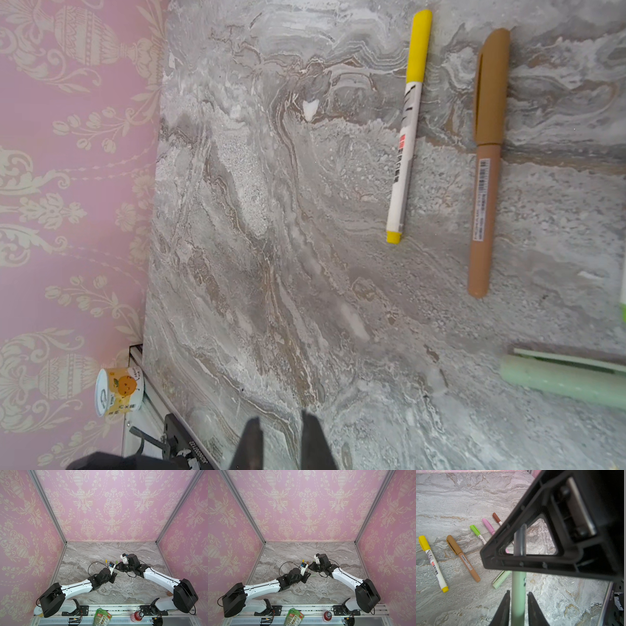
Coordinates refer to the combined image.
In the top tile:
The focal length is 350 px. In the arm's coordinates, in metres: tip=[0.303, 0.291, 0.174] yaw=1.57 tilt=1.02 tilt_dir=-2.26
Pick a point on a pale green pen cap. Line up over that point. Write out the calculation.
Pale green pen cap: pixel (580, 384)
Going straight down, the gripper lands at: (495, 355)
Error right in the image ≈ 0.038 m
Error up in the image ≈ -0.005 m
Image right, in the arm's axes = (cos(yaw), sin(yaw)) = (cos(1.57), sin(1.57)) = (0.001, 1.000)
Image up, in the arm's axes = (-sin(yaw), cos(yaw)) = (-1.000, 0.001)
Move = error right × image right + error up × image up = 0.038 × (0.001, 1.000) + (-0.005) × (-1.000, 0.001) = (0.005, 0.038) m
Goal = tip + move = (0.303, 0.291) + (0.005, 0.038) = (0.308, 0.329) m
Length of the move = √(0.005² + 0.038²) = 0.038 m
Lined up before the move (within 0.02 m)? 0.038 ≥ 0.02, so no
